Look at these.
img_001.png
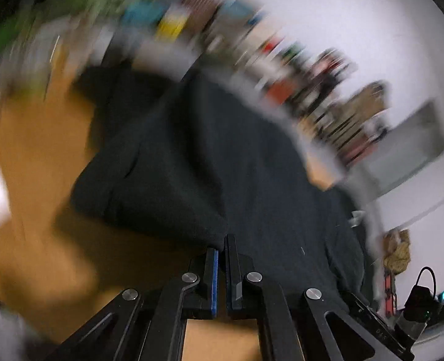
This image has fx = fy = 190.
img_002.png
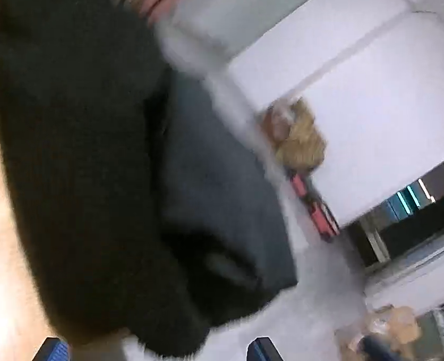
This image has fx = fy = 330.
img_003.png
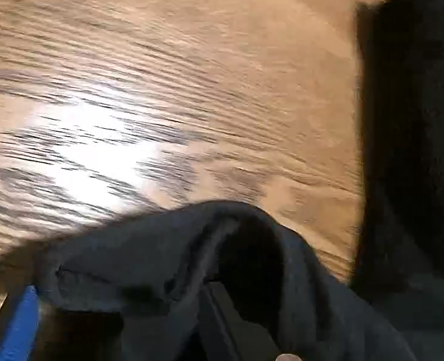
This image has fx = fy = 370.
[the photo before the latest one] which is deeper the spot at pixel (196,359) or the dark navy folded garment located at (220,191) the spot at pixel (196,359)
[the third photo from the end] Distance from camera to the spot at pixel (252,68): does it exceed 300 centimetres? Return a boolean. false
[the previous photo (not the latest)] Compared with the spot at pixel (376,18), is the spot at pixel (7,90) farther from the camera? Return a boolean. false
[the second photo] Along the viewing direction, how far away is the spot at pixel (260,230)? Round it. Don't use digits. twenty-seven centimetres
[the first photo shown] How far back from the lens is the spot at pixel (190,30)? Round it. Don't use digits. one hundred eighty-one centimetres
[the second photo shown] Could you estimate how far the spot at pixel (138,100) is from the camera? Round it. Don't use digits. twenty-seven centimetres
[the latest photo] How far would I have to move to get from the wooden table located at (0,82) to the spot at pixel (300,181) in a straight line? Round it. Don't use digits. seventeen centimetres
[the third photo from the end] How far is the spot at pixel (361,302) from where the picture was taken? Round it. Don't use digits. thirteen centimetres
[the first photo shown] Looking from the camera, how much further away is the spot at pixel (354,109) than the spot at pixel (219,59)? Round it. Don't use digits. forty-three centimetres
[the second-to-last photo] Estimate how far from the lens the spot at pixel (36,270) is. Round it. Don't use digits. eighteen centimetres
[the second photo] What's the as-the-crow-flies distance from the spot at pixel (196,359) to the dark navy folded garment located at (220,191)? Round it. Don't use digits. seventy-two centimetres
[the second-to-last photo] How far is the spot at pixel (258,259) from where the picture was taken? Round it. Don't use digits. twenty-five centimetres
